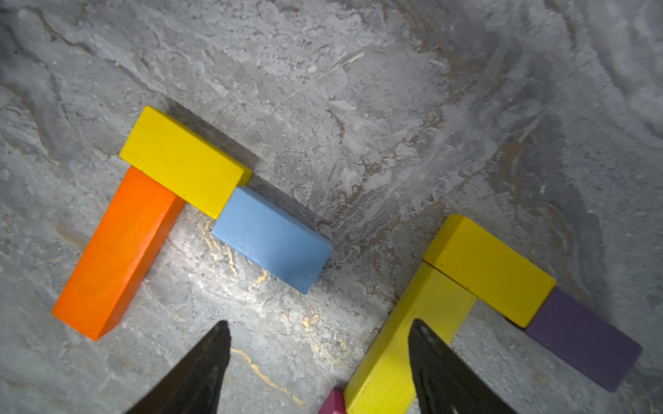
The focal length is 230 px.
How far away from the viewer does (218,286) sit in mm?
141

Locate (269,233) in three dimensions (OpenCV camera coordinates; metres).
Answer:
(-0.027, 0.015, 0.123)

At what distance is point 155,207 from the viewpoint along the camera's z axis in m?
0.125

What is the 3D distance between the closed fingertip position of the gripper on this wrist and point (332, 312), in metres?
0.048

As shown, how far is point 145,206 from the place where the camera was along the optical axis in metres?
0.125

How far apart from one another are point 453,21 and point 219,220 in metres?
0.169

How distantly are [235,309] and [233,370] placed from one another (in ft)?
0.116

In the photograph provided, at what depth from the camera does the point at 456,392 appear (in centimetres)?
6.5

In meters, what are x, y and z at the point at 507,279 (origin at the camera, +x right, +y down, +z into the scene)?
(0.100, 0.038, 0.124)

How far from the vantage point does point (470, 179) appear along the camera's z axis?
5.38 inches

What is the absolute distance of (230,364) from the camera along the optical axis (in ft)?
0.469

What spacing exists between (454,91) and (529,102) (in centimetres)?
4.5

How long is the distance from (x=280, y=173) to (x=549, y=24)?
17.6 cm

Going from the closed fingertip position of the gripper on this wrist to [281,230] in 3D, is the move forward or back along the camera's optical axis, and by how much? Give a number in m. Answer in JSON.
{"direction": "forward", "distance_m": 0.027}

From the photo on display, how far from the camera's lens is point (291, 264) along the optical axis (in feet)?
0.406

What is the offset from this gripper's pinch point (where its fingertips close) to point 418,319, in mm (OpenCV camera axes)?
(38, -8, -4)

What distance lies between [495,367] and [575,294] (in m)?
0.063

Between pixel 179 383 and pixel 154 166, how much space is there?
0.099 meters

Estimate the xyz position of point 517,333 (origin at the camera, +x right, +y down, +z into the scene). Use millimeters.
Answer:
(120, 75, 142)

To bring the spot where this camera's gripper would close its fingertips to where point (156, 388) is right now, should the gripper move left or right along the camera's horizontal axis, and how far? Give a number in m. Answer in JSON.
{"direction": "left", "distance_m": 0.045}

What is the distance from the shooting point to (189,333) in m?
0.142

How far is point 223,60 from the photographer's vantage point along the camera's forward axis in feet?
0.447
